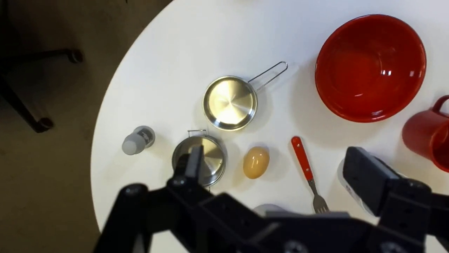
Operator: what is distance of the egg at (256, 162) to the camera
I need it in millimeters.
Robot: 487
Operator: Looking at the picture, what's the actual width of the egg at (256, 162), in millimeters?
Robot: 49
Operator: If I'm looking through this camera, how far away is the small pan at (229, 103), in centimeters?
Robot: 49
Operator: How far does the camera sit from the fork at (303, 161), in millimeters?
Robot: 492
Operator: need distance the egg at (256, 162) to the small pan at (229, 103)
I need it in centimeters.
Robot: 12
